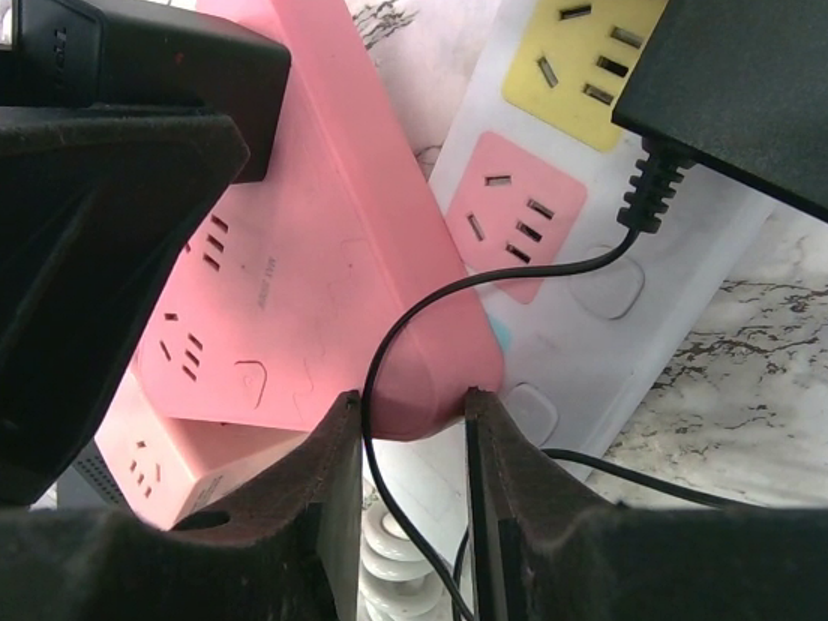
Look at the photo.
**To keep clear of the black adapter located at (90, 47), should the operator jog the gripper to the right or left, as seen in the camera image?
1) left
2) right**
2

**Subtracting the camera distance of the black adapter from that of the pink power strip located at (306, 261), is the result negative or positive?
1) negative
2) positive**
2

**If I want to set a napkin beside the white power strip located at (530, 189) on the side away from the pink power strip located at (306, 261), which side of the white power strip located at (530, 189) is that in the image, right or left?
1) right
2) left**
1

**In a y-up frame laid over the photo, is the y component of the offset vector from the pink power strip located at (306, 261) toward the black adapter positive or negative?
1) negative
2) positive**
2

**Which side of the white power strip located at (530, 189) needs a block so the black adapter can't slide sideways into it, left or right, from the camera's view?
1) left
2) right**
1

